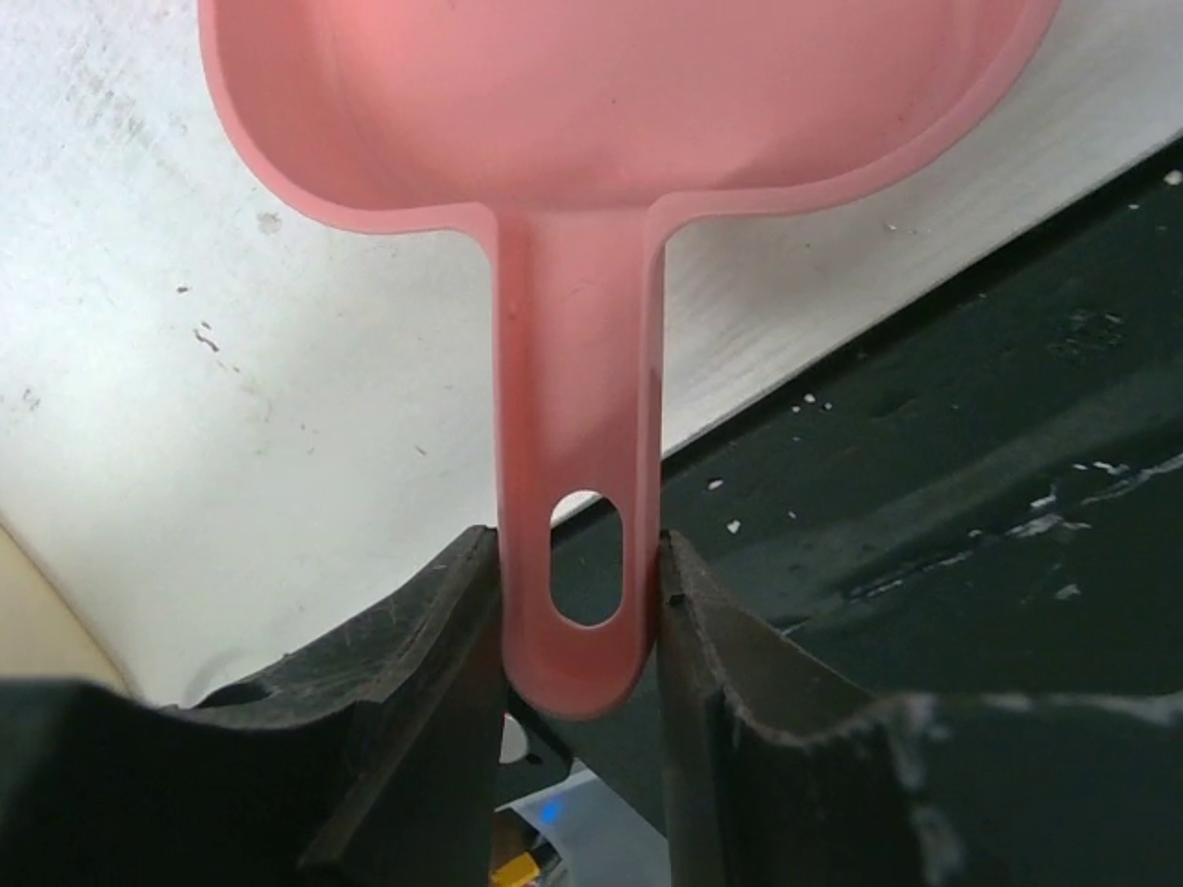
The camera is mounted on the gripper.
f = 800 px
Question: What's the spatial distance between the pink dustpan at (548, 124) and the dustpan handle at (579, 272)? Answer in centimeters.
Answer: about 4.3cm

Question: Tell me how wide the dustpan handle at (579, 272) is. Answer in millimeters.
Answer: about 25mm

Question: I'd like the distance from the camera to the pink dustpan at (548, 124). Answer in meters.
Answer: about 0.145m

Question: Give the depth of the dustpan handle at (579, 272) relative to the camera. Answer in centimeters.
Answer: about 11.8cm

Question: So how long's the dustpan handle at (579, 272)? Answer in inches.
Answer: about 3.2in

